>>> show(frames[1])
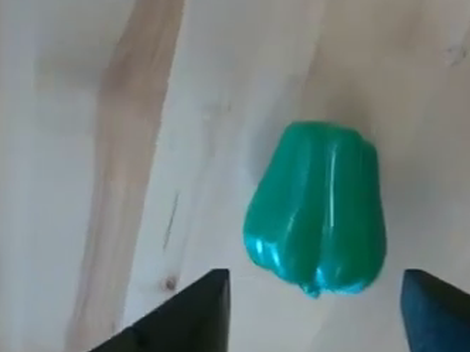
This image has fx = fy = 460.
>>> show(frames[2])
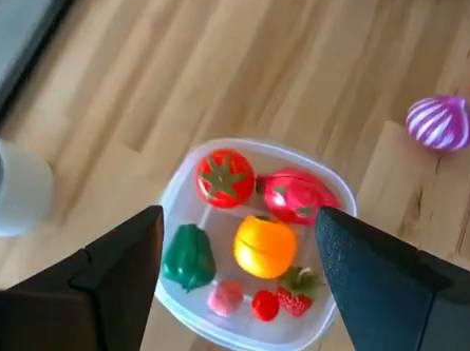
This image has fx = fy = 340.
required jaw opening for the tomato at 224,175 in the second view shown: 0.050 m
